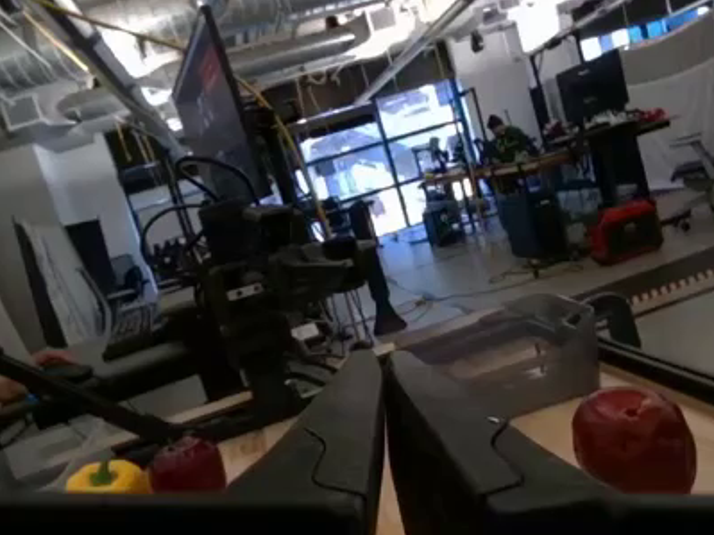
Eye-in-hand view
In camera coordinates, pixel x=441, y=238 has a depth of 18.7 feet.
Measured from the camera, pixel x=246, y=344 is 2.4 feet away.
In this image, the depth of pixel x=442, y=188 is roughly 19.1 feet.
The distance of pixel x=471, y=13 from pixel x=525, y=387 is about 20.1 feet.
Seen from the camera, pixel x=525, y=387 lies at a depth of 1.9 feet.
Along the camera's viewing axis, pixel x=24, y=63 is 15.3 feet out.
